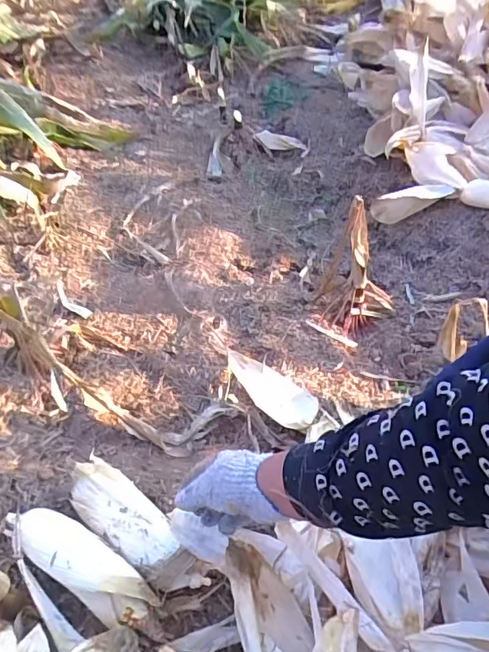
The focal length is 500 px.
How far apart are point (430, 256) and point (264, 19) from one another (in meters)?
1.83

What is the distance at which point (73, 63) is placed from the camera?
7.481 feet

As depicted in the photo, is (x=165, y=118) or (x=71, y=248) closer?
(x=71, y=248)

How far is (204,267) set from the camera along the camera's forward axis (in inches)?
46.46

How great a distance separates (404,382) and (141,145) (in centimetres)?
120.7

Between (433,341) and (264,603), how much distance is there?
64.6cm

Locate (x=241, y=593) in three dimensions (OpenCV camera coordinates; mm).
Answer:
(-4, 289, 540)

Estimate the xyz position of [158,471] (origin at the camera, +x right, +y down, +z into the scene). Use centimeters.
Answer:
(-13.3, 22.6, 77.3)

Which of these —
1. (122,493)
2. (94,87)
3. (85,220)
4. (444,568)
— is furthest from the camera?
(94,87)

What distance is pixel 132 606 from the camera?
1.835ft

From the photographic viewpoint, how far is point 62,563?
0.60 meters

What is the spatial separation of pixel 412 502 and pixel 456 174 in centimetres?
105.8

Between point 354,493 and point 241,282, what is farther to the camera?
point 241,282

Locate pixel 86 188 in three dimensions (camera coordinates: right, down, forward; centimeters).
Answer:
(-45.7, -39.7, 144.4)

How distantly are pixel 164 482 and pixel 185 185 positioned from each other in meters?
0.97

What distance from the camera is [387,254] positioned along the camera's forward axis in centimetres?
122.4

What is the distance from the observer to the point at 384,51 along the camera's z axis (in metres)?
1.77

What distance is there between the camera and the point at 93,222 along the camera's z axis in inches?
51.56

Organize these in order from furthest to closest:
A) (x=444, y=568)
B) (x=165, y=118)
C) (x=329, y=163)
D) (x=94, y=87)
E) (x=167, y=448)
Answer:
(x=94, y=87), (x=165, y=118), (x=329, y=163), (x=167, y=448), (x=444, y=568)

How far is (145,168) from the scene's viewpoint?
5.133ft

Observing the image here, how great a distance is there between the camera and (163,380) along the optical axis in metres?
0.91

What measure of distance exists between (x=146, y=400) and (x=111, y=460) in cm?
12.8

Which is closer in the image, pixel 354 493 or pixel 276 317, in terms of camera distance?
pixel 354 493
